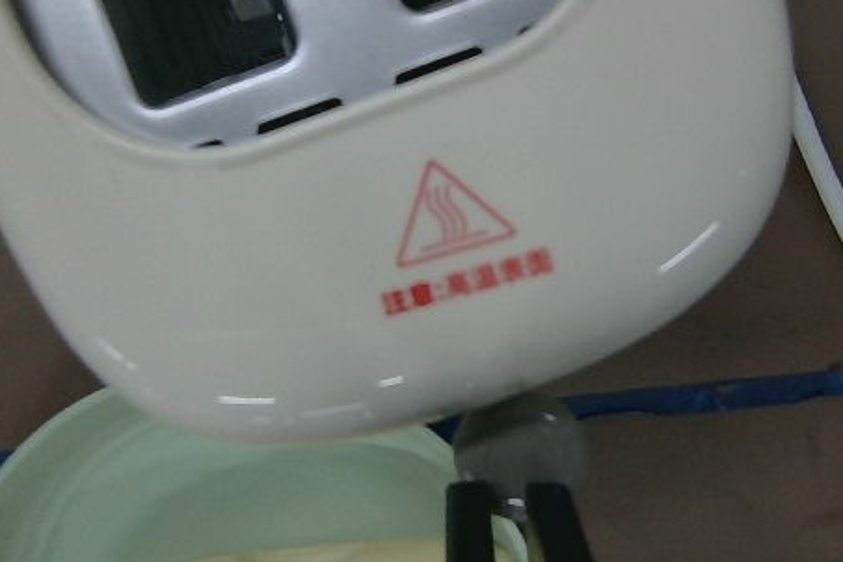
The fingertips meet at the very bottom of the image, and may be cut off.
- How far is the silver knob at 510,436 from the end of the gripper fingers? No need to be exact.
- approx. 2 cm
